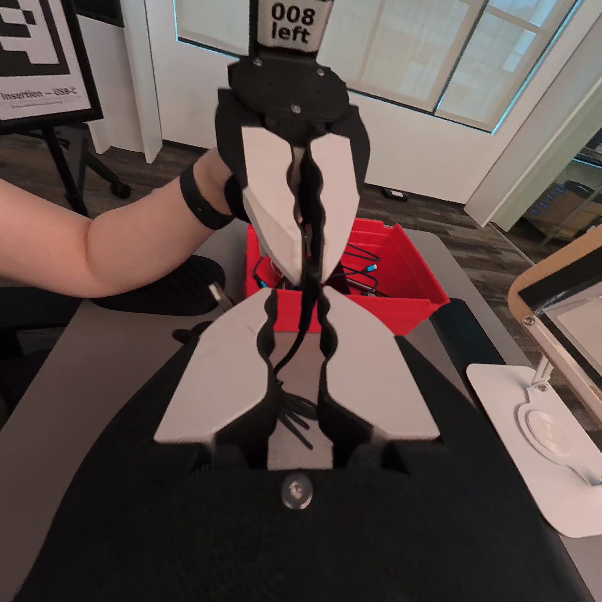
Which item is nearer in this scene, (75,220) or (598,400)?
(598,400)

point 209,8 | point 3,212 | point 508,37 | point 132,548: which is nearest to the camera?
point 132,548

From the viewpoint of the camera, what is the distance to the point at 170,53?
2.053 meters

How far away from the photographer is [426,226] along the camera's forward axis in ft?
8.656

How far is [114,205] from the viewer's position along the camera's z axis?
1712 mm

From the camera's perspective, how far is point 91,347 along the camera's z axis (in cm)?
33.1

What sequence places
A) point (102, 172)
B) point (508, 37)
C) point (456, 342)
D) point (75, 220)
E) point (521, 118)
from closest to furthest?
point (75, 220) → point (456, 342) → point (102, 172) → point (508, 37) → point (521, 118)

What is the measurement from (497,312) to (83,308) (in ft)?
7.475

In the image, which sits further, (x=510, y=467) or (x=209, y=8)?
(x=209, y=8)

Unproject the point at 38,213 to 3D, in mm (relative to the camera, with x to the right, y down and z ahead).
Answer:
(-303, -100, 308)

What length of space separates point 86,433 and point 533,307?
54.9cm

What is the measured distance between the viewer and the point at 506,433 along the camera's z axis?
376 millimetres

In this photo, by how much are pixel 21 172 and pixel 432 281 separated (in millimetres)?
2514

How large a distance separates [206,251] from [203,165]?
261 mm

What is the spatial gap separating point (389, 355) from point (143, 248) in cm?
32.4

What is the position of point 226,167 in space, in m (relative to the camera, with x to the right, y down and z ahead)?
(-0.067, -0.119, 0.241)

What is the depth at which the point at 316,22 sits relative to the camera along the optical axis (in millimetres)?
154

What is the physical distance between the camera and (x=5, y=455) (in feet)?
0.799

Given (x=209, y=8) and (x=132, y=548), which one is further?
(x=209, y=8)

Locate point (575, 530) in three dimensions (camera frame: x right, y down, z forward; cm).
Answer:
(32.4, 27.2, 30.7)

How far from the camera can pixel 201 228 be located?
30.1 cm

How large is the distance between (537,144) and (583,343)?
10.685 ft

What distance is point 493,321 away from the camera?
0.559 meters
